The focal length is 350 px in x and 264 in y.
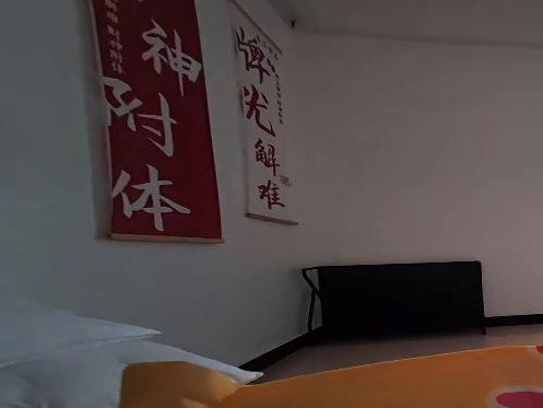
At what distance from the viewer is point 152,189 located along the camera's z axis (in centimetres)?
195.2

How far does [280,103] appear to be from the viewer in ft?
9.23

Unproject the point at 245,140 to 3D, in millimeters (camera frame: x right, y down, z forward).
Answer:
(-113, -434, 2486)

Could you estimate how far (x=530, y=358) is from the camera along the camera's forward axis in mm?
265

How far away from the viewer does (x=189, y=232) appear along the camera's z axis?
2.07 m

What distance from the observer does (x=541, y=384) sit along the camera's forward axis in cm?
24.0

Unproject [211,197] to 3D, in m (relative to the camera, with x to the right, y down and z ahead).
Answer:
(-0.247, -0.027, 2.194)

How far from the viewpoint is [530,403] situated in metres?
0.23

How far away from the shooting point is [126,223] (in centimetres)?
185.4

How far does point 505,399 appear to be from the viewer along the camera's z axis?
24.6cm

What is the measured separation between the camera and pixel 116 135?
1844 mm
